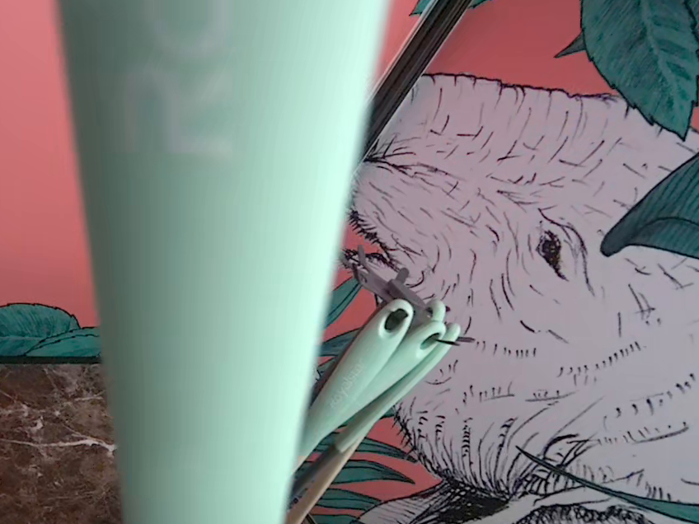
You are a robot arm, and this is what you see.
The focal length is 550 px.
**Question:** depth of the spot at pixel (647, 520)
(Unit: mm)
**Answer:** 727mm

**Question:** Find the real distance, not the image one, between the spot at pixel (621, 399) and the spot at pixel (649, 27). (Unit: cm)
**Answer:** 41.0cm

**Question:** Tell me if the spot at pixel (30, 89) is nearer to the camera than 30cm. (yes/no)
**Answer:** No

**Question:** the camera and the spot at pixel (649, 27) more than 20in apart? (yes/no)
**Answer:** Yes

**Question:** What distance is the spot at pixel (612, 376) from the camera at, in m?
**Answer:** 0.762m

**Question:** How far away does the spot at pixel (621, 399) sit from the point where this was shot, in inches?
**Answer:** 29.7in

